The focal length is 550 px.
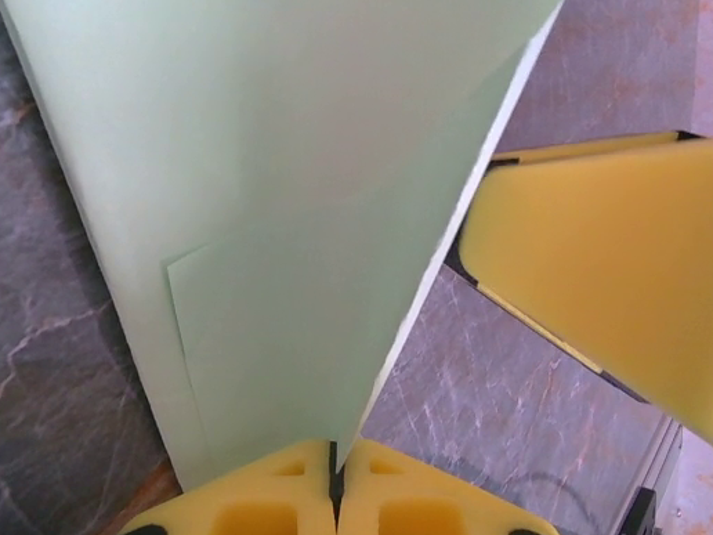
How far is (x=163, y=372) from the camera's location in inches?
3.12

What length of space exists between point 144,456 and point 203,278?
0.093ft

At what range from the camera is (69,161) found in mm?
66

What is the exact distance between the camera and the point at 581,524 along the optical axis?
0.30m

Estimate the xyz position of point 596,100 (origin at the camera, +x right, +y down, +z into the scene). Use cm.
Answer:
(11.1, -7.8, 25.7)

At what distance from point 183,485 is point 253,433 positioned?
0.044 feet

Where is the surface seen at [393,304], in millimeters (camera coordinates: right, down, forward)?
(6, 6, 88)

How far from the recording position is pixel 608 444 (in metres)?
0.33

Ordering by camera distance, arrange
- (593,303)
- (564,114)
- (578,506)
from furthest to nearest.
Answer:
(578,506) > (564,114) > (593,303)

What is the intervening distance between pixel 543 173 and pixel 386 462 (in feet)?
0.15

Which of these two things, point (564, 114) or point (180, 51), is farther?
point (564, 114)

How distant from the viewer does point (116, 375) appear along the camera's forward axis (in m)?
0.08

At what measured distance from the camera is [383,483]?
0.07 m

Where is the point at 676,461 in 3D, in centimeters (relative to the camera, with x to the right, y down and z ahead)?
(34.1, 20.7, 59.4)

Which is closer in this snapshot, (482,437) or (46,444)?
(46,444)

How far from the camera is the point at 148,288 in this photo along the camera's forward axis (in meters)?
0.08

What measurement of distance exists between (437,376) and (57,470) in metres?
0.10

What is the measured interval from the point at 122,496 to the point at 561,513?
0.24 meters

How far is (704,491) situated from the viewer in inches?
24.23

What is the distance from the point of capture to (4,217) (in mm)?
62

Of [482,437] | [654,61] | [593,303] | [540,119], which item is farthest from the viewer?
[654,61]

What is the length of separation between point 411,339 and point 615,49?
222mm
